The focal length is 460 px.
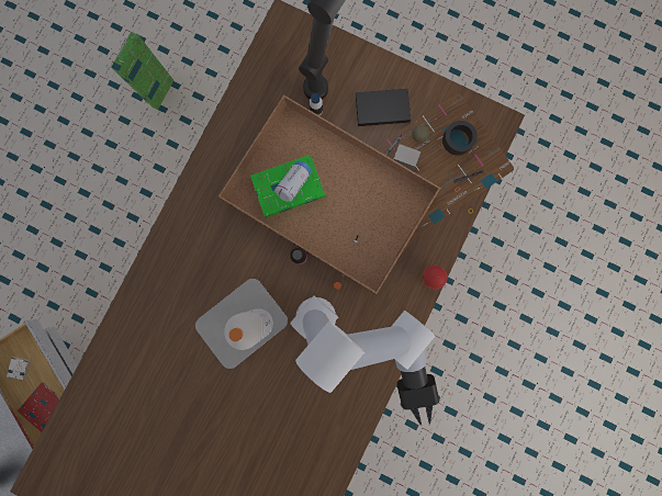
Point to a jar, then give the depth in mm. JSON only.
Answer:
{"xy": [293, 181], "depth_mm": 1456}

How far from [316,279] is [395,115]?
61.6cm

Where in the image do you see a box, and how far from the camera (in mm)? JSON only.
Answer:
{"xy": [382, 106], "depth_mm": 1568}

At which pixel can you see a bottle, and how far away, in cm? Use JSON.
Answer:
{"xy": [248, 328], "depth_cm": 109.0}

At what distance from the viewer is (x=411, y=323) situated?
1.134 metres

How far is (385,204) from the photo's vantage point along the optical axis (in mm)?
1562

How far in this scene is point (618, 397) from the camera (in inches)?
93.85

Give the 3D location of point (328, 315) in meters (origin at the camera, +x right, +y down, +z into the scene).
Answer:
(-0.006, 0.199, 1.363)

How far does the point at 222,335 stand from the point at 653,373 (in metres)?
2.271

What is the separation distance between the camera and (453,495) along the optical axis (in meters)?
2.352

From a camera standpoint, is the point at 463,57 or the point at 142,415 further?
the point at 463,57

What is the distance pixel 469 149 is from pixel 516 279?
1150 millimetres

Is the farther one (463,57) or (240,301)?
(463,57)

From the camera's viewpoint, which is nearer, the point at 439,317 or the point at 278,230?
the point at 278,230

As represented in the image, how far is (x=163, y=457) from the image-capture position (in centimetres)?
150.6

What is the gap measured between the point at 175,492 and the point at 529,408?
176.2 cm

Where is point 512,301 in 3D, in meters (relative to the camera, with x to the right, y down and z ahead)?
(0.951, 0.279, 2.429)

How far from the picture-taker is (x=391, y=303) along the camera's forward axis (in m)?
1.539

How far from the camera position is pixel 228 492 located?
1.495 meters

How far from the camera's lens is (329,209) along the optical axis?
1562 millimetres
